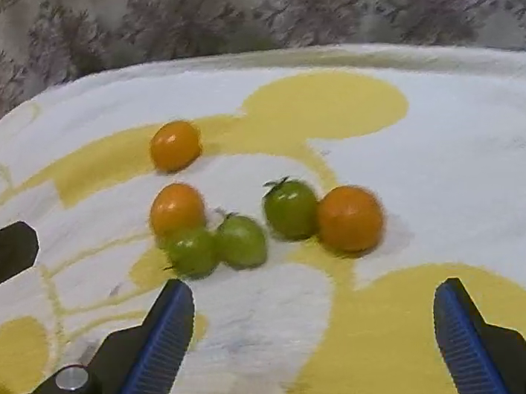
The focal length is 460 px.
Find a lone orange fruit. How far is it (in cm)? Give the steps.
Location: (175, 144)
Edges: (151, 158), (199, 134)
Size in the image = √((199 − 151)² + (158 − 134)²) = 54 px
True size ≈ 4.2 cm
Depth = focal length × true size ÷ size in the image = 460 × 4.2 ÷ 54 = 35.8 cm
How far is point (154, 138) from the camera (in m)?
0.34
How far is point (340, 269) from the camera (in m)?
0.25
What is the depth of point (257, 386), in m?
0.20
